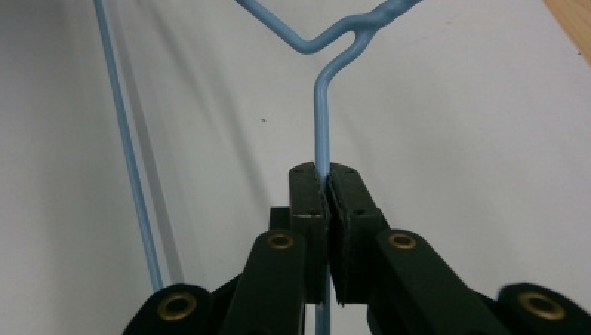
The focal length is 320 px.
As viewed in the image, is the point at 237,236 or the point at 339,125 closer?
the point at 237,236

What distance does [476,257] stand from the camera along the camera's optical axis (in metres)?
0.17

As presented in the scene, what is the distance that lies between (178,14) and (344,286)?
18.9 centimetres

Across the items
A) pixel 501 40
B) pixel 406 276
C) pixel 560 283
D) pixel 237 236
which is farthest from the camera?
pixel 501 40

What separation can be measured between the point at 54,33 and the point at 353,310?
0.21 meters

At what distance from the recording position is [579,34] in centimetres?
28.5

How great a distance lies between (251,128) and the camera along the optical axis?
175 mm

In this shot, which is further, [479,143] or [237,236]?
[479,143]

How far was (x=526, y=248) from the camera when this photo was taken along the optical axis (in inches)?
6.98

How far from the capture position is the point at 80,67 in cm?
17.1

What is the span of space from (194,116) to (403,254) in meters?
0.14

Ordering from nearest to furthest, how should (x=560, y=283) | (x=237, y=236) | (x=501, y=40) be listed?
(x=237, y=236) → (x=560, y=283) → (x=501, y=40)

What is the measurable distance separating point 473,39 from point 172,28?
20.5cm

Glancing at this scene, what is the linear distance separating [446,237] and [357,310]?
2.48 inches

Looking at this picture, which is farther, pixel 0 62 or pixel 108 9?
pixel 108 9

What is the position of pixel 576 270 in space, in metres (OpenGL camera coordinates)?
(0.155, -0.057, -0.178)

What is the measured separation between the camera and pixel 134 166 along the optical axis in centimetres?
15.6

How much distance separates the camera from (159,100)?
6.77 inches

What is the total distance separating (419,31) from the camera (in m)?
0.23

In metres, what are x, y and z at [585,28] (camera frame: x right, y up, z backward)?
(0.258, 0.123, -0.289)

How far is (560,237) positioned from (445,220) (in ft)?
0.23

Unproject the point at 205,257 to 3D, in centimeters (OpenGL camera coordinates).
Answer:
(-4.1, -4.1, -14.7)

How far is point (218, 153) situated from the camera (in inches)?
6.56
